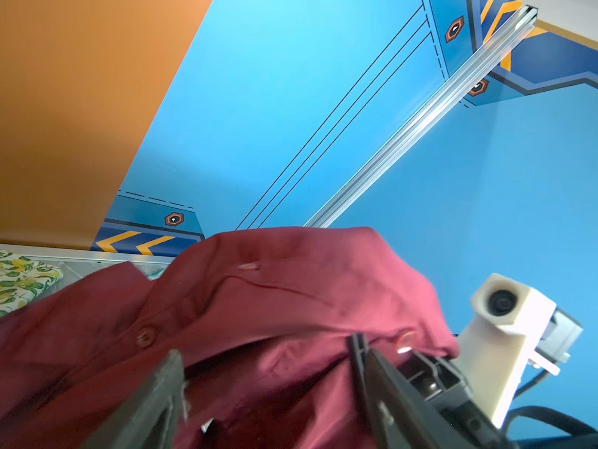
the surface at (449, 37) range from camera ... 23.2 in
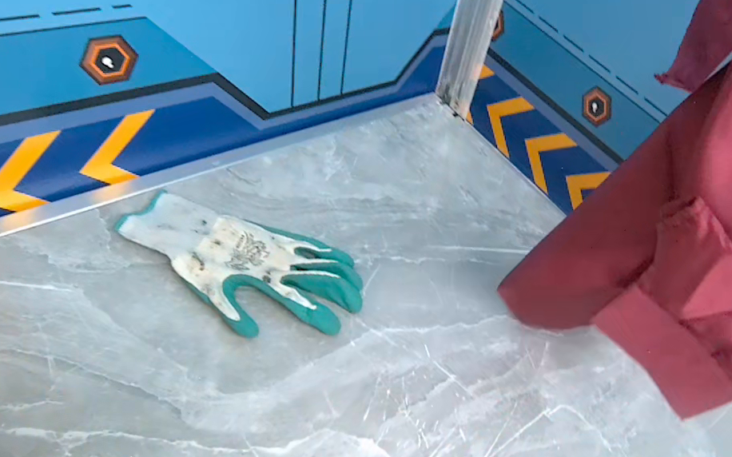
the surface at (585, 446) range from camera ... 18.1 in
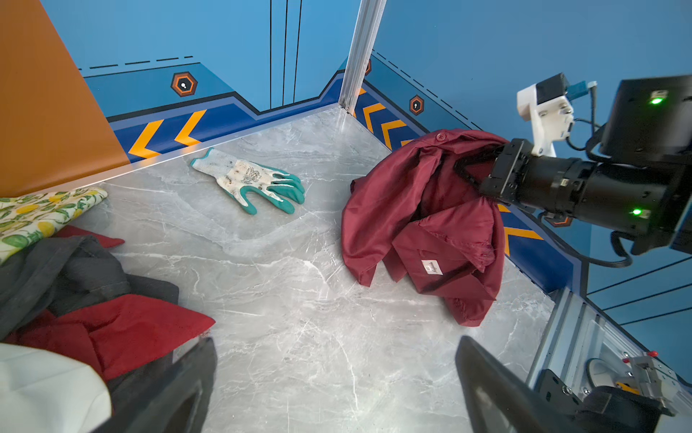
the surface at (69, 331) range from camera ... 11.0 in
